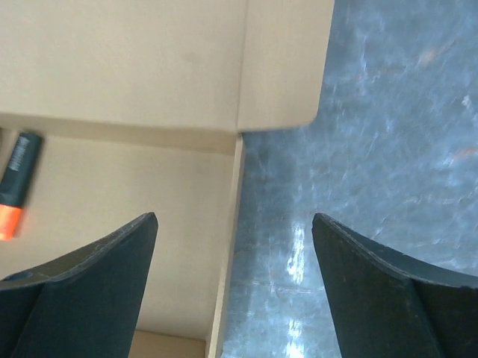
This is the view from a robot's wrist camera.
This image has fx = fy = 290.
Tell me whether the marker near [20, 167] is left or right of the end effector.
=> left
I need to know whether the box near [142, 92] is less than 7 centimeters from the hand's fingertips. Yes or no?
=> No
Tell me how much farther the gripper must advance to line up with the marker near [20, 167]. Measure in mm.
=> 112
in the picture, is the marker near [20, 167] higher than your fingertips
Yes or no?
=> Yes
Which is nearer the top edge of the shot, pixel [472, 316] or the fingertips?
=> The fingertips
